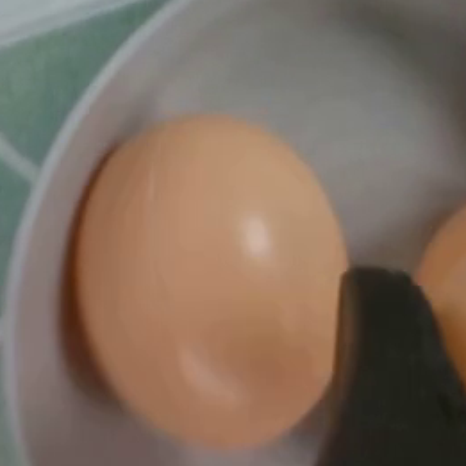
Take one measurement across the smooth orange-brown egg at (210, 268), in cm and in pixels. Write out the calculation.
Real size ≈ 5.1 cm
Endpoints: (210, 116), (210, 447)
Apparent size = 447 − 116 = 331 px
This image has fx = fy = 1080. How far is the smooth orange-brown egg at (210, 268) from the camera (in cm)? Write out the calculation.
Depth = focal length × real size ÷ apparent size = 1080 × 5.1 ÷ 331 = 16.6 cm
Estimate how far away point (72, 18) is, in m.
0.191
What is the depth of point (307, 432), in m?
0.196
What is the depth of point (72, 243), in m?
0.174
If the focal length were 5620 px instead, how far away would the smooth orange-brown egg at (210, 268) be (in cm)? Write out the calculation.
Depth = focal length × real size ÷ apparent size = 5620 × 5.1 ÷ 331 = 86.6 cm
